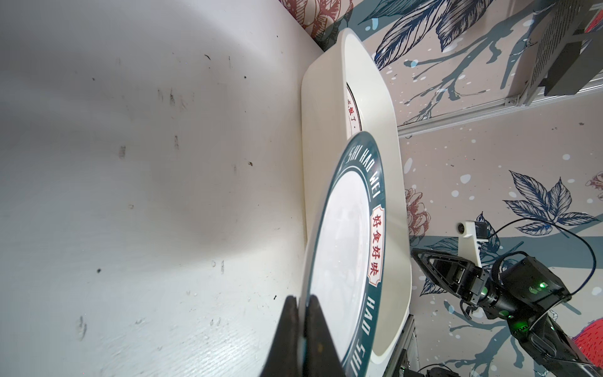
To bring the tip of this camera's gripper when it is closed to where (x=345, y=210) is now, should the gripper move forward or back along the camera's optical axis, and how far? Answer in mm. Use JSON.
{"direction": "forward", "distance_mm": 74}

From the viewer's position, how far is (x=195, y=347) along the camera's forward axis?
0.597 feet

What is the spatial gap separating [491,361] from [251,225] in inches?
39.55

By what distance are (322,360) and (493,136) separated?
997 millimetres

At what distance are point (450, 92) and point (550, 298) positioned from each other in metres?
0.567

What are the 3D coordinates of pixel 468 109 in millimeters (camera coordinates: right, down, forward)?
(626, -258, 788)

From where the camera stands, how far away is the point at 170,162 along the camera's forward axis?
0.597ft

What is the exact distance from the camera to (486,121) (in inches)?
30.42

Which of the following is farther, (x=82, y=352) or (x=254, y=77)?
(x=254, y=77)

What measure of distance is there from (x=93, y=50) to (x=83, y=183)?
3.47 inches

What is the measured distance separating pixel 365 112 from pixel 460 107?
19.85 inches

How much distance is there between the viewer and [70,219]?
13.1 cm

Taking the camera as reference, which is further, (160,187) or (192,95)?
(192,95)

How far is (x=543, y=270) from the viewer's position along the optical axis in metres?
0.381

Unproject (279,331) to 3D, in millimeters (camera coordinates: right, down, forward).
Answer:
(-7, 47, 73)

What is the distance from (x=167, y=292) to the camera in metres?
0.169

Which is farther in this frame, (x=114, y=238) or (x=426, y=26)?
(x=426, y=26)

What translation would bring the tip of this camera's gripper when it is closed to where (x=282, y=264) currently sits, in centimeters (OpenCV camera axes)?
(-2.2, 4.7, 18.4)

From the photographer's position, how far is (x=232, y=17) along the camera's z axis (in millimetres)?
257

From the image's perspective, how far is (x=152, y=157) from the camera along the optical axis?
0.171 m

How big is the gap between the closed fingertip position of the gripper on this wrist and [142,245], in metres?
0.134

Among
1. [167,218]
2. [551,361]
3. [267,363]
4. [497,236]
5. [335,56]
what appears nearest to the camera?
[267,363]

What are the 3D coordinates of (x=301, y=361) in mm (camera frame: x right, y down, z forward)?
(0, 51, 66)

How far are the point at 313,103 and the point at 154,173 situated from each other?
0.227 meters

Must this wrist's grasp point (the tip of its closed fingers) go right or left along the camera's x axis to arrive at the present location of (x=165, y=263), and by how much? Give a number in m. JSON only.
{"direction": "left", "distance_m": 0.107}

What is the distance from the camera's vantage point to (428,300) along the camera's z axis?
84.7 centimetres

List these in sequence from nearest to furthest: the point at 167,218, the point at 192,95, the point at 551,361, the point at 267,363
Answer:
1. the point at 267,363
2. the point at 167,218
3. the point at 192,95
4. the point at 551,361
